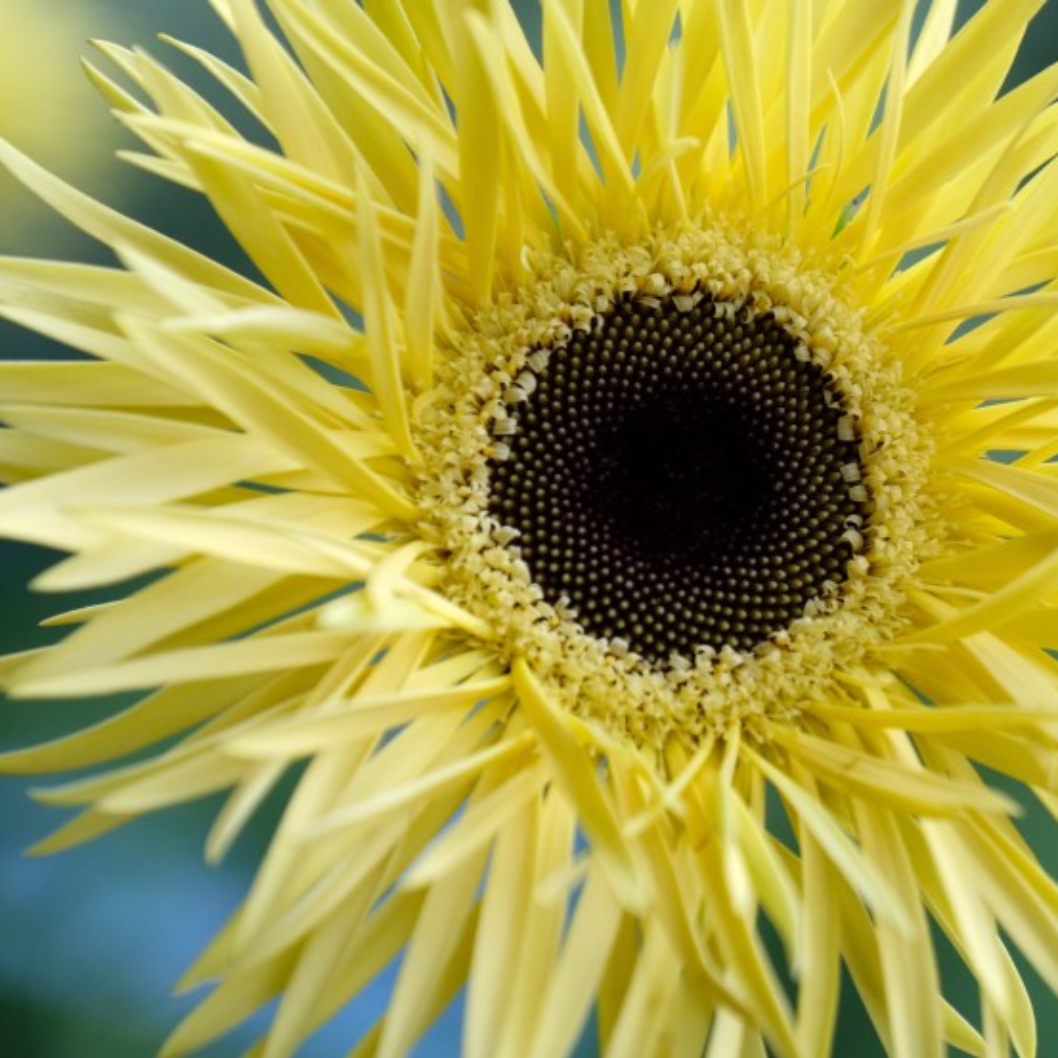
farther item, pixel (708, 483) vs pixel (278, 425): pixel (708, 483)
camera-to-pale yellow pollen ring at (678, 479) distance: 159 mm
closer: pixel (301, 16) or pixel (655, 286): pixel (301, 16)
